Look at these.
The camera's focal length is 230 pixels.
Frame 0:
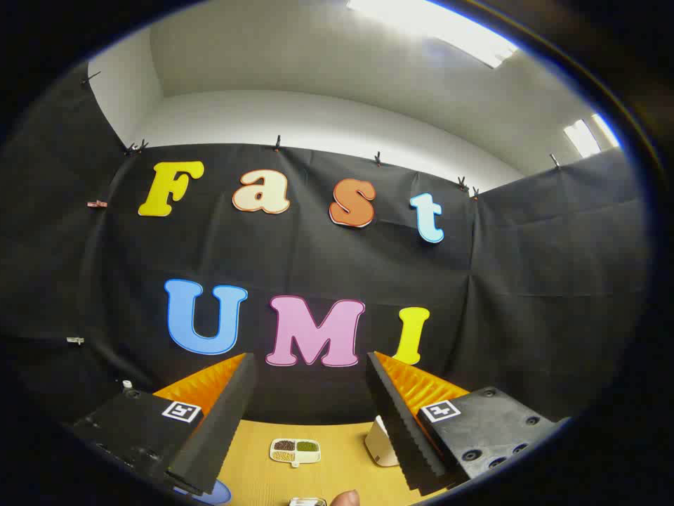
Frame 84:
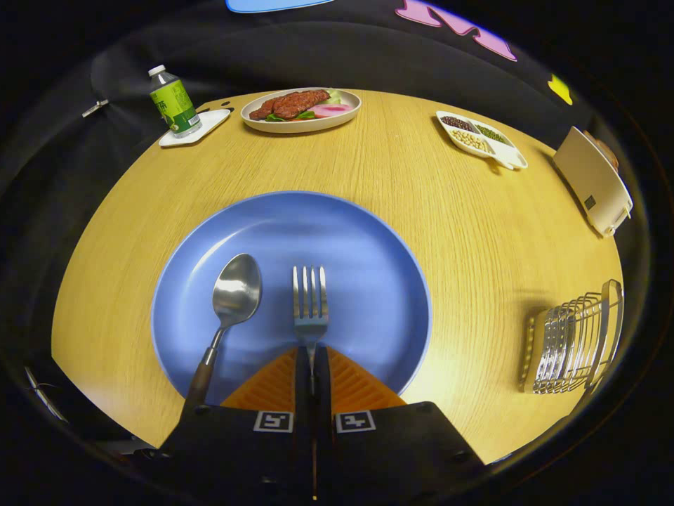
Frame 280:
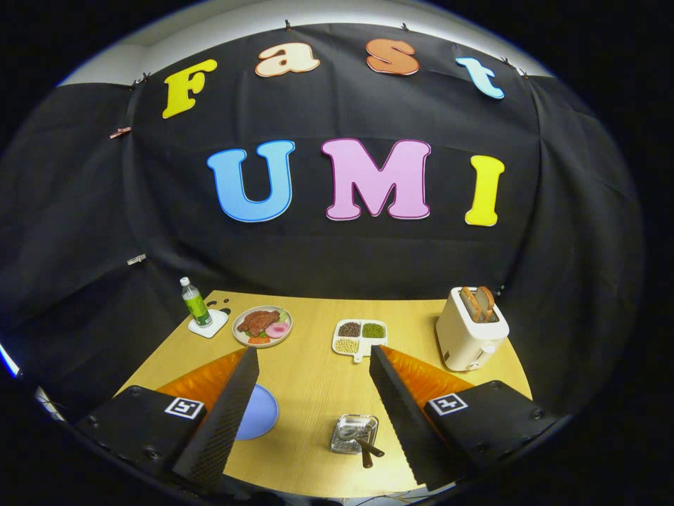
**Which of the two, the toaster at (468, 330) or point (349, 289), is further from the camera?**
point (349, 289)

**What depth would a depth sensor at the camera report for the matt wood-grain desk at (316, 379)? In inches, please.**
19.7 inches

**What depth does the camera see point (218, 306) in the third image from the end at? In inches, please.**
27.7 inches

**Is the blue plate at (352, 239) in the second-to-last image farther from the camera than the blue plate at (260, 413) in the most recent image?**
no

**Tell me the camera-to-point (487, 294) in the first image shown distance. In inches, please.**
34.3 inches

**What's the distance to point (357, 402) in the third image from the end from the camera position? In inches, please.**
29.2 inches

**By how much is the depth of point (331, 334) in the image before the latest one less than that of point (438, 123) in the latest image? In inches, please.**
16.5 inches

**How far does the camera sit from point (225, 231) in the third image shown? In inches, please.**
32.2 inches

